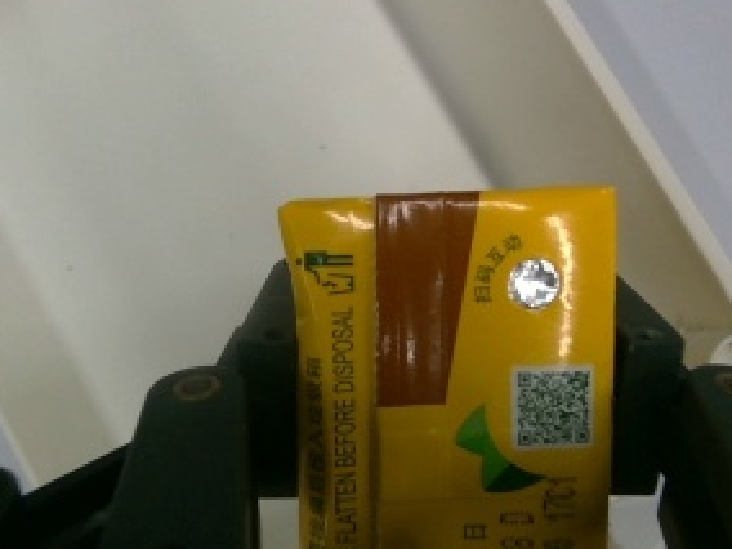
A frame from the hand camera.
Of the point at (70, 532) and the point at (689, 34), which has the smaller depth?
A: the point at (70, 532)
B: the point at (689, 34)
A
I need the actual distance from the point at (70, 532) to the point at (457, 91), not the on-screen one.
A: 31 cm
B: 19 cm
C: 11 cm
B
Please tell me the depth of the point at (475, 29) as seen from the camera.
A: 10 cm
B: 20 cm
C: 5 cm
B
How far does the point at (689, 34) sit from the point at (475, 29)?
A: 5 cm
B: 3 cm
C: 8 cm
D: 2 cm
C
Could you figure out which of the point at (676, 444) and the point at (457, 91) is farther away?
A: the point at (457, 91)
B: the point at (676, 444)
A
